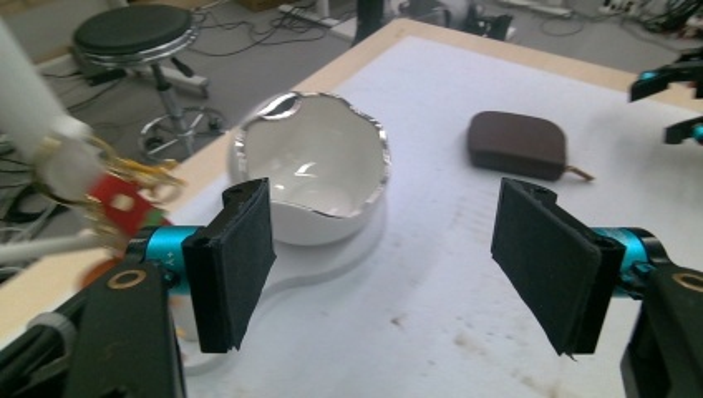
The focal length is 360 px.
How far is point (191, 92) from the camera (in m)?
1.65
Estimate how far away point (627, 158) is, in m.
0.42
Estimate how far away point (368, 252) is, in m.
0.33
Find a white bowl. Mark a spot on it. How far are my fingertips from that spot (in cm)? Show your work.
Where the fingertips would meet: at (382, 222), depth: about 11.4 cm
White bowl: at (310, 145), depth: about 34.5 cm
Ahead = object depth - fingertip depth = 34.5 - 11.4 = 23.1 cm
Right of the fingertips: about -4.9 cm
Down from the fingertips: about -5.9 cm
Straight-line distance = sqrt(ahead^2 + right^2 + down^2) = sqrt(23.1^2 + (-4.9)^2 + (-5.9)^2) = 24.3 cm
